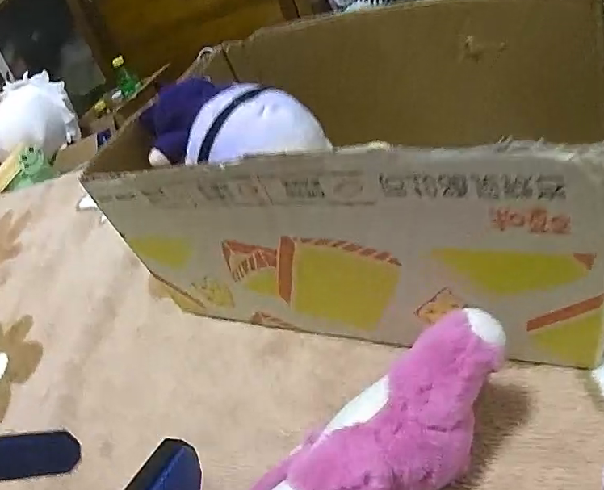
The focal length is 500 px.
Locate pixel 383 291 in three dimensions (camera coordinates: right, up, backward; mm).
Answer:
(32, -18, -195)

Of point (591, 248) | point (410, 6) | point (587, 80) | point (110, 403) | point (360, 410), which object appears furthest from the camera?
point (110, 403)

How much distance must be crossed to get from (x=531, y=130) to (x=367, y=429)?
201 mm

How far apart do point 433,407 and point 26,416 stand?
0.288 m

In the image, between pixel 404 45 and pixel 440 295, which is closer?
pixel 440 295

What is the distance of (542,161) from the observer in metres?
0.118

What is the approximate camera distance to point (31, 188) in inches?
24.70

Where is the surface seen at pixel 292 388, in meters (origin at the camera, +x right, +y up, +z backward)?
(-0.006, -0.067, -0.230)

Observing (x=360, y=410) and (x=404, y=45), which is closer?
(x=360, y=410)

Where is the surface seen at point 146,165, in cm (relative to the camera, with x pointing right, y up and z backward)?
(-9.1, 4.6, -27.7)

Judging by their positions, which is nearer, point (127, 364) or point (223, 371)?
point (223, 371)

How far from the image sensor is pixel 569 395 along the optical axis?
0.170m

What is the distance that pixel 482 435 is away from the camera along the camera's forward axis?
174mm

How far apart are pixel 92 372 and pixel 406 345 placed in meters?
0.204

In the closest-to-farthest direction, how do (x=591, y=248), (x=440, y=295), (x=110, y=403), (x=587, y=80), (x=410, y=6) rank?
1. (x=591, y=248)
2. (x=440, y=295)
3. (x=587, y=80)
4. (x=410, y=6)
5. (x=110, y=403)

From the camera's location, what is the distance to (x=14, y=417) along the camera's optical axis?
299 millimetres

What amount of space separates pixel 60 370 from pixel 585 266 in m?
0.322

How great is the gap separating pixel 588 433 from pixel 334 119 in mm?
242

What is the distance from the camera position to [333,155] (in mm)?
150

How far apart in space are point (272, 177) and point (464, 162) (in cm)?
6.8

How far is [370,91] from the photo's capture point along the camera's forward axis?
293 mm

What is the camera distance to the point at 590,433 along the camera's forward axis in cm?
15.4

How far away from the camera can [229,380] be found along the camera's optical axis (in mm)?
249
